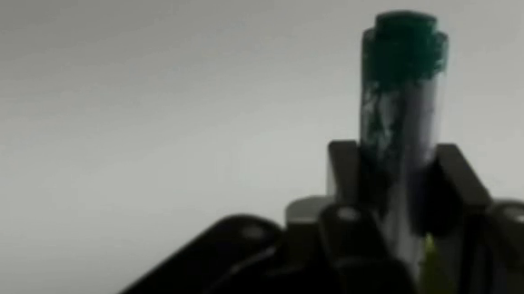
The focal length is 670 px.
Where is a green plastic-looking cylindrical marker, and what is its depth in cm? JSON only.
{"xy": [405, 43], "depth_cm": 14.4}
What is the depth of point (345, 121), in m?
0.29
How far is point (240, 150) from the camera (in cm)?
28.9
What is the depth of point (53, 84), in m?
0.29
